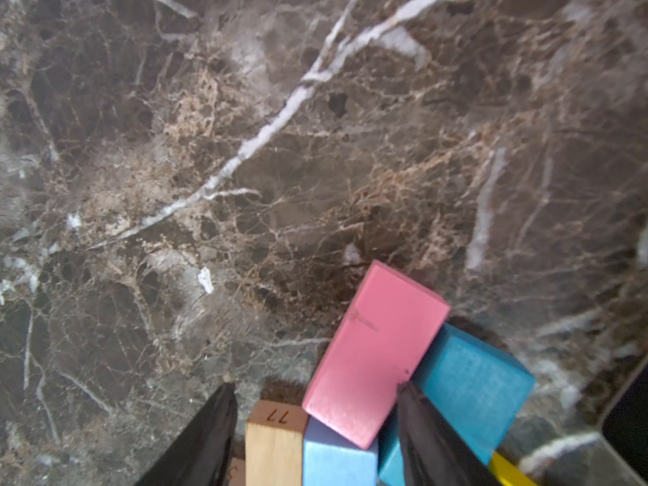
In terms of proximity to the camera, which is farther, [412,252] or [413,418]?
[412,252]

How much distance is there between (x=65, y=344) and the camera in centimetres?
14.2

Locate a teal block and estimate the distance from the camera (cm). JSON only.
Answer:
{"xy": [473, 383], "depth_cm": 9.5}

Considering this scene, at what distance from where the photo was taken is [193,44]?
0.378ft

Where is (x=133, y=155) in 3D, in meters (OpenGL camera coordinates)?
(-0.090, 0.038, -0.125)

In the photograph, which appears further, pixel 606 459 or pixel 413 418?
pixel 606 459

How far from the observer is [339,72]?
0.106 meters

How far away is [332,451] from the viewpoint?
0.108m

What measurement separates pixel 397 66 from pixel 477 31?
0.092 ft

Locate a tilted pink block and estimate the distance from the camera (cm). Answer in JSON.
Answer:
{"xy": [376, 353], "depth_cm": 10.1}

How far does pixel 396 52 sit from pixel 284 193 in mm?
65

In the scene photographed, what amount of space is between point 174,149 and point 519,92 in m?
0.138

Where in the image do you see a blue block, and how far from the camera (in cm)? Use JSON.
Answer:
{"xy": [337, 458], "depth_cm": 10.8}

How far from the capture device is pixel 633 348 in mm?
98

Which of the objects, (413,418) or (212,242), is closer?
(413,418)

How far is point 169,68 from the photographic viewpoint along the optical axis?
0.387ft

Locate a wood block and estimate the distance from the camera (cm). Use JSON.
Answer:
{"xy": [274, 446], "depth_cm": 11.2}

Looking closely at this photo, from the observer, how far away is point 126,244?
0.130 meters

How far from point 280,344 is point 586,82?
0.144 m

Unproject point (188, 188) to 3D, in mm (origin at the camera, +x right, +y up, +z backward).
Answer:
(-62, 23, -122)

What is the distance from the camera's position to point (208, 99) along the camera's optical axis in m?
0.116
